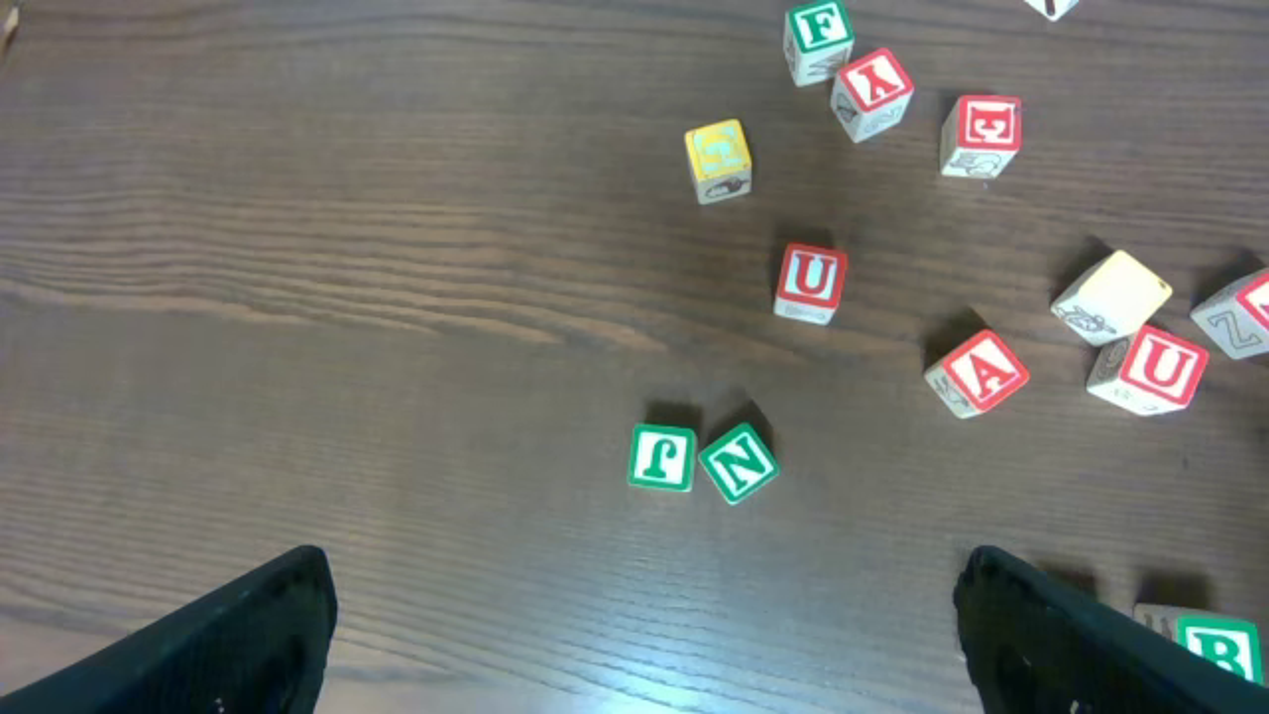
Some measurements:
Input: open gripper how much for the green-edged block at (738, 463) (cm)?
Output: Approximately 2.9 centimeters.
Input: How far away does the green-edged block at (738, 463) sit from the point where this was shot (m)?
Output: Approximately 0.309 meters.
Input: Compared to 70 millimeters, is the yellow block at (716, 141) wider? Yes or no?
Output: No.
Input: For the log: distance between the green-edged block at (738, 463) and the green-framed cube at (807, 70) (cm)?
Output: Approximately 22.5 centimeters.
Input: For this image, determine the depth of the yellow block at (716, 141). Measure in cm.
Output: Approximately 34.4 centimeters.
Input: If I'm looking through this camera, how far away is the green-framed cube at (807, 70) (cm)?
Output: Approximately 36.3 centimeters.
